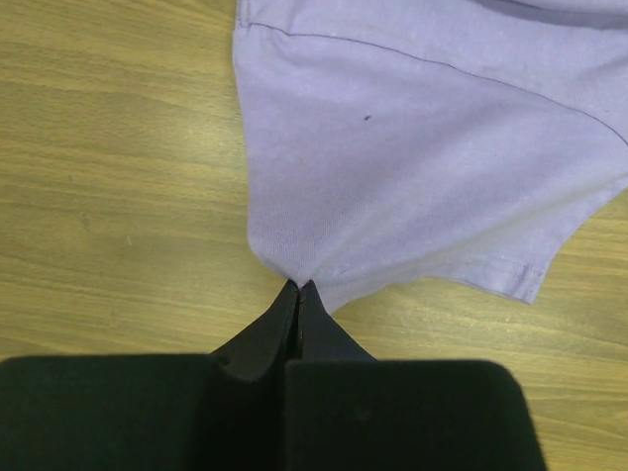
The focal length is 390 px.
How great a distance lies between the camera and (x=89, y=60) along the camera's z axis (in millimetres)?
210

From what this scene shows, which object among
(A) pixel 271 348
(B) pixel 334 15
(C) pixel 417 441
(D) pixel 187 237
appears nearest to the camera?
(C) pixel 417 441

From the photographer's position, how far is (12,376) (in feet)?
0.11

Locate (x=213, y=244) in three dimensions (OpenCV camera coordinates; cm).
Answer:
(-5.8, 0.6, 22.5)

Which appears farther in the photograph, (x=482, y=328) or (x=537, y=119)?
(x=482, y=328)

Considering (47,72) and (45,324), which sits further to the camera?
(45,324)

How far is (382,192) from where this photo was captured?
211mm

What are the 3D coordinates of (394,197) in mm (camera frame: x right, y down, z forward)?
(44, -21, 211)

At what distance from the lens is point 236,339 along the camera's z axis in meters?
0.09

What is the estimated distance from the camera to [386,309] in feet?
0.76

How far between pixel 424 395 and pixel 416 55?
0.687 ft

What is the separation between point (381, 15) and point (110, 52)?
5.78 inches

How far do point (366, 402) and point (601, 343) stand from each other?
27.2 centimetres

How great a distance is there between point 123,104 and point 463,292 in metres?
0.22

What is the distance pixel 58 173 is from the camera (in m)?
0.22

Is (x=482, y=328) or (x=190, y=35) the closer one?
(x=190, y=35)

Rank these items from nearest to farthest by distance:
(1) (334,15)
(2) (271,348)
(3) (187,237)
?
(2) (271,348) < (1) (334,15) < (3) (187,237)

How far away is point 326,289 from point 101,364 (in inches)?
7.38

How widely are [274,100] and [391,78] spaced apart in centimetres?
6.4

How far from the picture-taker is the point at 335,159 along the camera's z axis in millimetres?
215

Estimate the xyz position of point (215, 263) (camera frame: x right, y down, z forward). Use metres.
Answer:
(-0.057, 0.017, 0.226)

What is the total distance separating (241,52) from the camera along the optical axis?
205mm

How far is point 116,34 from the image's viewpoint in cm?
20.9
